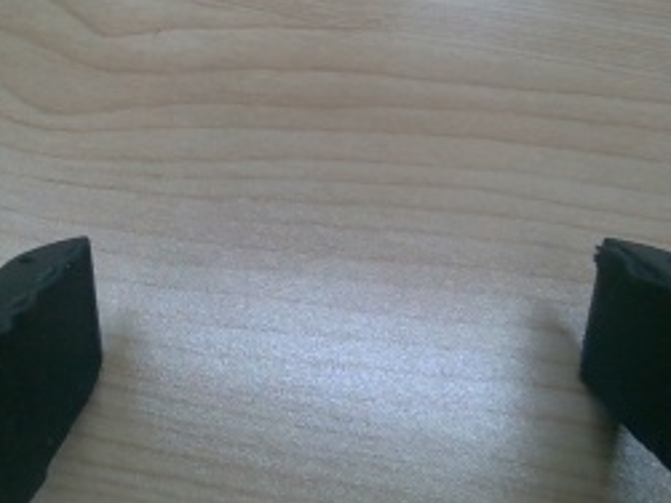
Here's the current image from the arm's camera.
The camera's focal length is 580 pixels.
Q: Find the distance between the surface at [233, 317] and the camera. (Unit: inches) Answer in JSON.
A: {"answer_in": 4.2}
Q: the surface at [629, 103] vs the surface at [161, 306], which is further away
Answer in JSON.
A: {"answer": "surface at [629, 103]"}
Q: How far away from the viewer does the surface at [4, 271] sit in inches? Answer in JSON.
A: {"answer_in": 2.9}
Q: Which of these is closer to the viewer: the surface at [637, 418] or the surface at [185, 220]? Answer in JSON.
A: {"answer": "surface at [637, 418]"}
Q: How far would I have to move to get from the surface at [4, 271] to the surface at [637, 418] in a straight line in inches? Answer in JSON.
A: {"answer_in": 3.5}
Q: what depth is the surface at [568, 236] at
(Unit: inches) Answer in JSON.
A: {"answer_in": 4.7}
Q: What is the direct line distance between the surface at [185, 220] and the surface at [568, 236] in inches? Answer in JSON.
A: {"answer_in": 3.0}
